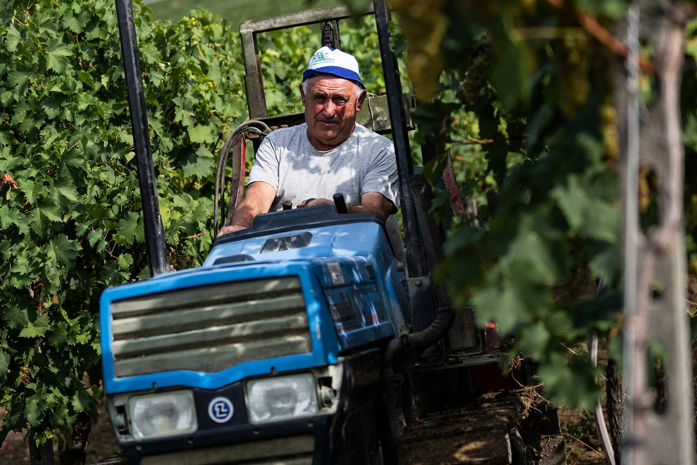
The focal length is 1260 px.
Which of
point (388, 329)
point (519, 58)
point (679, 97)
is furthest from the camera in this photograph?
point (388, 329)

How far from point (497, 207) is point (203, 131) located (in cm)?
447

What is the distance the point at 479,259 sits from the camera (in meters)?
3.06

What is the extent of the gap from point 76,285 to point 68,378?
0.54m

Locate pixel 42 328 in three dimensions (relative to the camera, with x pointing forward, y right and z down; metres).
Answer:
(6.69, -1.65, 0.51)

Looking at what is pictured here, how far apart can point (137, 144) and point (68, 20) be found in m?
2.39

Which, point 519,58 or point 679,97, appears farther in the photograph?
point 679,97

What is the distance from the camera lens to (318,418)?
3997mm

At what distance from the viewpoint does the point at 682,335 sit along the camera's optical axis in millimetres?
2761

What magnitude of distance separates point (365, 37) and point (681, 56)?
9491mm

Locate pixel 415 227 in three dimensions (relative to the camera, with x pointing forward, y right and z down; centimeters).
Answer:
(516, 27, -2)

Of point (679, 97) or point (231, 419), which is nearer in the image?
point (679, 97)

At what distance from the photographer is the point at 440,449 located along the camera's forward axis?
4.41 metres

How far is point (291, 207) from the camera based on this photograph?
551 centimetres

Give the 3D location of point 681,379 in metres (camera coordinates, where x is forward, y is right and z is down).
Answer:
(2.76, 0.71, 0.31)

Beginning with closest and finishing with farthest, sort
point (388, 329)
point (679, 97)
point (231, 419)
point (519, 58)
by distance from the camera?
point (519, 58) < point (679, 97) < point (231, 419) < point (388, 329)

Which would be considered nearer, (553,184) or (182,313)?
(553,184)

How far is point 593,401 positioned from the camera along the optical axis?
304 cm

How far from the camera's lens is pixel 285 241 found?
466 centimetres

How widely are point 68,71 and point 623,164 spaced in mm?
4817

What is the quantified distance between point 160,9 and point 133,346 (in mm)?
38096

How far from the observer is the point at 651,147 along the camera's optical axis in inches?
110

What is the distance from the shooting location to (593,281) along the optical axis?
11159 millimetres
